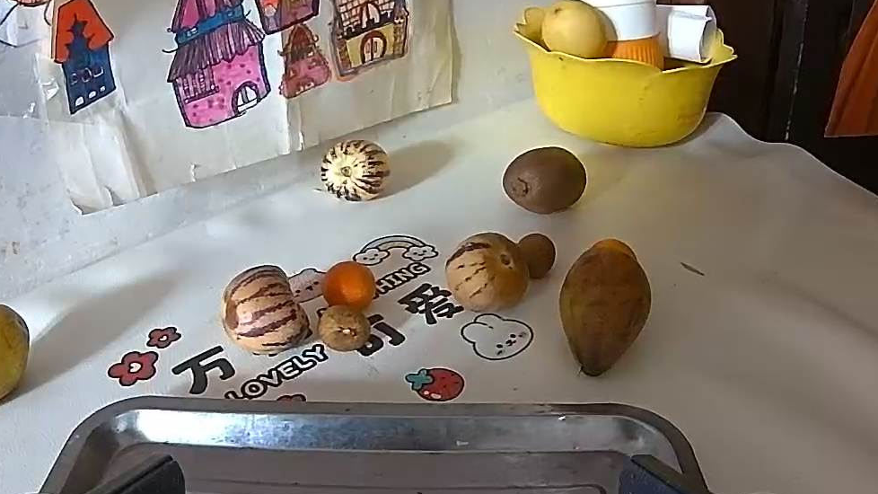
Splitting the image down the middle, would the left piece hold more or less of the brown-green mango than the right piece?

less

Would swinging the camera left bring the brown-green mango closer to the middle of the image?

no

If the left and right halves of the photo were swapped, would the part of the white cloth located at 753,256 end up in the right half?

no

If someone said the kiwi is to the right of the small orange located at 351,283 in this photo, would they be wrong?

no

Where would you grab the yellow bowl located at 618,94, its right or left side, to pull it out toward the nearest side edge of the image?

right

